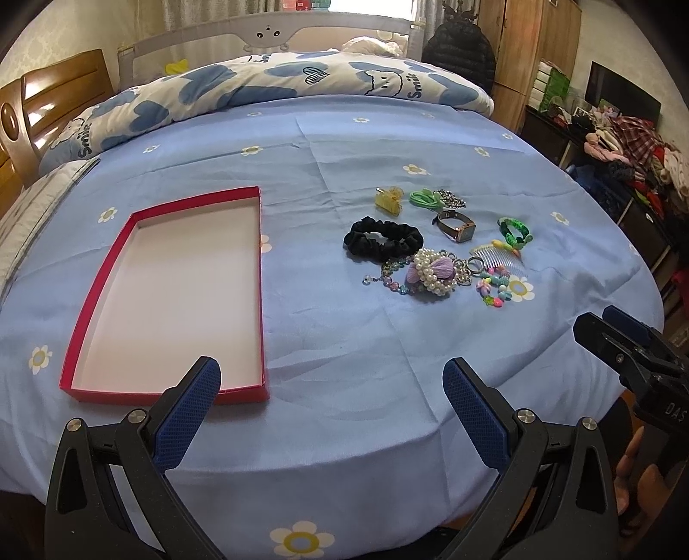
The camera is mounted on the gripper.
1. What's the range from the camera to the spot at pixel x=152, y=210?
0.324m
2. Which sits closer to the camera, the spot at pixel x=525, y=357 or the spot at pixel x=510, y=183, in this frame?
the spot at pixel x=525, y=357
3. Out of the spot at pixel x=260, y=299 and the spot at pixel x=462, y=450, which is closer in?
the spot at pixel x=462, y=450
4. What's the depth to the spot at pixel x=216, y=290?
0.252m
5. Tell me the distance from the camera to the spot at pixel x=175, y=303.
0.239m
